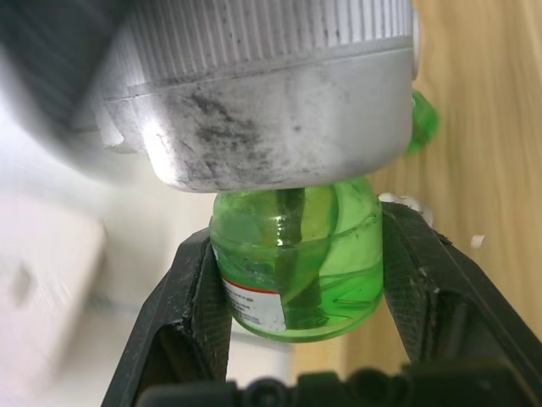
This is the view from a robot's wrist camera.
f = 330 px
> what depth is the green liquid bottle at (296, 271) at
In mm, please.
The green liquid bottle at (296, 271) sits about 70 millimetres away.
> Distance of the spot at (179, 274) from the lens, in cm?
It's 7.2 centimetres away.
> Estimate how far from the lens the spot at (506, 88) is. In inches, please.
Its depth is about 8.8 inches.
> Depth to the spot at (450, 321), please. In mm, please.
Depth: 63 millimetres.
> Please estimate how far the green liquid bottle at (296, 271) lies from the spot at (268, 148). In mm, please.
Close to 29 millimetres.
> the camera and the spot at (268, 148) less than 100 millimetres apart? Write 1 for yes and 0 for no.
1
